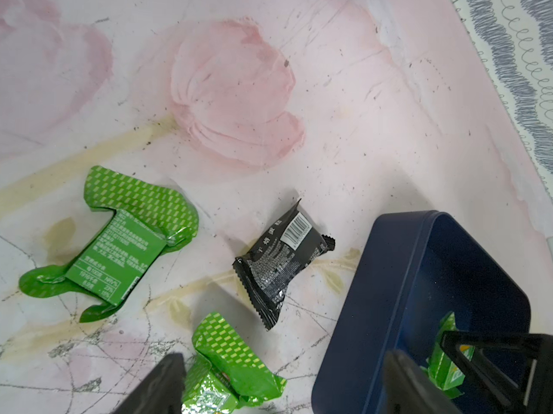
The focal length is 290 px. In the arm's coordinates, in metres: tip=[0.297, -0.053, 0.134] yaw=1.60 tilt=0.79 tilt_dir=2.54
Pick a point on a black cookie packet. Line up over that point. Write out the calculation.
Black cookie packet: at (291, 243)
Going straight down, the gripper lands at: (196, 309)
Offset right in the picture ≈ 0.058 m
Offset up in the picture ≈ 0.041 m
Picture right, in the arm's axes = (cos(yaw), sin(yaw)) = (cos(1.60), sin(1.60)) = (-0.029, 1.000)
Picture up, in the arm's axes = (-sin(yaw), cos(yaw)) = (-1.000, -0.029)
Move = offset right · picture right + offset up · picture up = 0.058 · (-0.029, 1.000) + 0.041 · (-1.000, -0.029) = (-0.043, 0.057) m
Goal = tip + move = (0.297, -0.053) + (-0.043, 0.057) = (0.254, 0.004) m
Distance to move = √((-0.043)² + 0.057²) = 0.071 m
Lined up already (within 0.02 m)? 0.071 ≥ 0.02, so no
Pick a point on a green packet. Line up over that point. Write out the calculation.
Green packet: at (151, 227)
Going straight down, the gripper lands at: (196, 309)
Offset right in the picture ≈ -0.032 m
Offset up in the picture ≈ 0.049 m
Picture right, in the arm's axes = (cos(yaw), sin(yaw)) = (cos(1.60), sin(1.60)) = (-0.029, 1.000)
Picture up, in the arm's axes = (-sin(yaw), cos(yaw)) = (-1.000, -0.029)
Move = offset right · picture right + offset up · picture up = -0.032 · (-0.029, 1.000) + 0.049 · (-1.000, -0.029) = (-0.048, -0.033) m
Goal = tip + move = (0.297, -0.053) + (-0.048, -0.033) = (0.249, -0.086) m
Distance to move = √((-0.048)² + (-0.033)²) = 0.058 m
Lined up already (within 0.02 m)? 0.058 ≥ 0.02, so no
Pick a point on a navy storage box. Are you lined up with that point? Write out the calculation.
Navy storage box: at (472, 288)
Going straight down, the gripper lands at: (196, 309)
Offset right in the picture ≈ 0.320 m
Offset up in the picture ≈ -0.006 m, ignoring height (the point only appears above the landing spot because of the viewpoint)
Picture right, in the arm's axes = (cos(yaw), sin(yaw)) = (cos(1.60), sin(1.60)) = (-0.029, 1.000)
Picture up, in the arm's axes = (-sin(yaw), cos(yaw)) = (-1.000, -0.029)
Move = offset right · picture right + offset up · picture up = 0.320 · (-0.029, 1.000) + (-0.006) · (-1.000, -0.029) = (-0.003, 0.320) m
Goal = tip + move = (0.297, -0.053) + (-0.003, 0.320) = (0.294, 0.267) m
Distance to move = √((-0.003)² + 0.320²) = 0.320 m
Lined up (within 0.02 m)? 0.320 ≥ 0.02, so no
